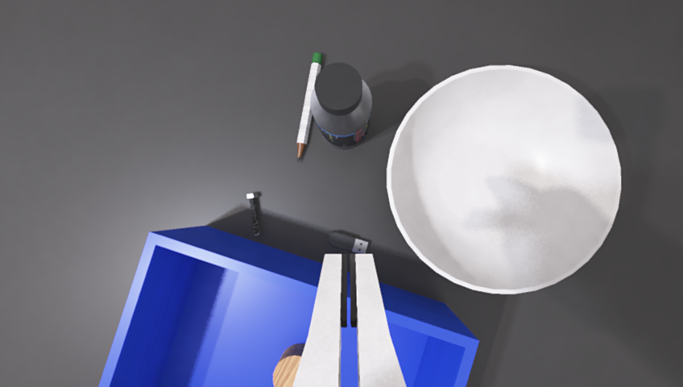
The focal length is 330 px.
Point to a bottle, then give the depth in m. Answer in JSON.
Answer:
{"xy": [341, 106], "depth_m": 0.204}

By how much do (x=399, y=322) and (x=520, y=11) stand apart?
293 millimetres

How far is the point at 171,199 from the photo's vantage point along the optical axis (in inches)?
12.15

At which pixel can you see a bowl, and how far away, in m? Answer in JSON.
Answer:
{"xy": [503, 179], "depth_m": 0.291}

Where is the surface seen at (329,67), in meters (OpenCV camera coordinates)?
(-0.008, -0.079, 0.205)

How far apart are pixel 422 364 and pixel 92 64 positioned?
0.413m

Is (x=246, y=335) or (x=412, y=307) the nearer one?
(x=412, y=307)

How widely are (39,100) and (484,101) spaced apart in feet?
1.363

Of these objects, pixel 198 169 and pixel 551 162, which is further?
pixel 198 169

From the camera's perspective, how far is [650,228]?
0.287m

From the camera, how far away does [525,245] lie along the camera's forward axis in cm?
27.3

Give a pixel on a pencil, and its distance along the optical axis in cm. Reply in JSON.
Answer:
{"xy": [306, 109], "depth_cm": 29.8}

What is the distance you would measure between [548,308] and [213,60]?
1.246ft

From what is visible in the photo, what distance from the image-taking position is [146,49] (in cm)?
31.6

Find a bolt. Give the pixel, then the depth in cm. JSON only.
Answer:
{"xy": [254, 211], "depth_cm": 29.7}

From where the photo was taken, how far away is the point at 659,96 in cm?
29.1

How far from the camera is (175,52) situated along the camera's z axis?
1.033 ft

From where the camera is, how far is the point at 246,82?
31.0 centimetres

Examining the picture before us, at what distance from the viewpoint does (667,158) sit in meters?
0.289

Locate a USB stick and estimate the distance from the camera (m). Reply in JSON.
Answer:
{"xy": [347, 242], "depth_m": 0.291}

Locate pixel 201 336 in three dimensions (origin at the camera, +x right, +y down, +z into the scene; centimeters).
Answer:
(-12.7, 13.0, 29.9)

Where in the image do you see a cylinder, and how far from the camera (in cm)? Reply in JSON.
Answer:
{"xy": [288, 366], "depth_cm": 26.9}

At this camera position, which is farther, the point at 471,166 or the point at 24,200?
the point at 24,200
